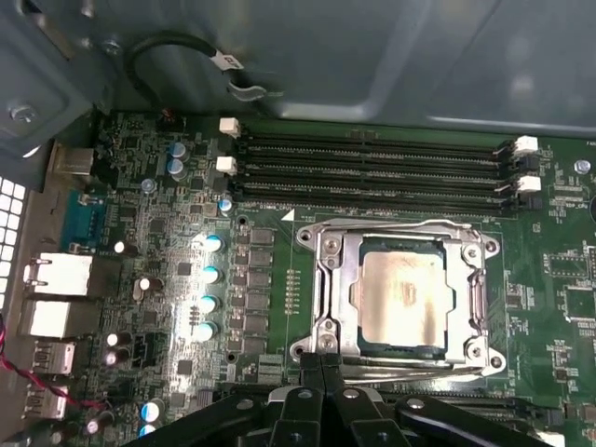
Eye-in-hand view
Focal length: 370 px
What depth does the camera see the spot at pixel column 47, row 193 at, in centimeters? About 16 cm.
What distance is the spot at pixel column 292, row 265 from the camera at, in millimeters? Close to 182 mm.
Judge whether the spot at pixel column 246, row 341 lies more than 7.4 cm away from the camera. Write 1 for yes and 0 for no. 1
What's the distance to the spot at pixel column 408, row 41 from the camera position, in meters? It's 0.14 m away.
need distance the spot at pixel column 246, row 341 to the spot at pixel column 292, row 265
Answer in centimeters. Straight line: 4 cm.
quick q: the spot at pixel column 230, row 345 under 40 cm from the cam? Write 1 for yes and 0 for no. 1
